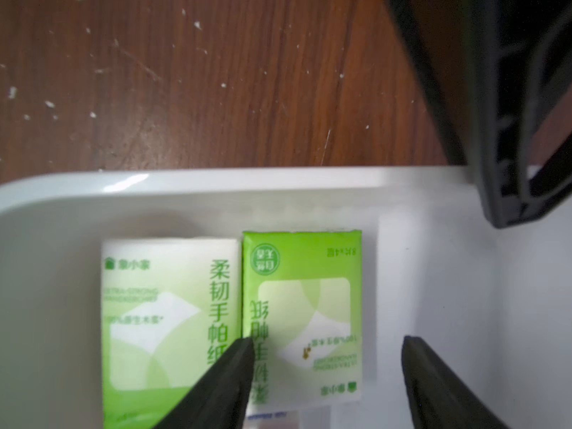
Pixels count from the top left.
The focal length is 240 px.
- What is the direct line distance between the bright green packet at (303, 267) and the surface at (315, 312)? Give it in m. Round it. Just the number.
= 0.02
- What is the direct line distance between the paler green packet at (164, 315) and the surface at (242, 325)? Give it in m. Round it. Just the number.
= 0.03
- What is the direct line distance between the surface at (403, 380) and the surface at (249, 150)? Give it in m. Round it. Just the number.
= 0.15
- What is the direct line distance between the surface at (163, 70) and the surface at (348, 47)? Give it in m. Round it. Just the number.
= 0.10
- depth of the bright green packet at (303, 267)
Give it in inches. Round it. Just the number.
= 4
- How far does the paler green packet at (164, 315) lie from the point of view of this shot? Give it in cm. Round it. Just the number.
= 9
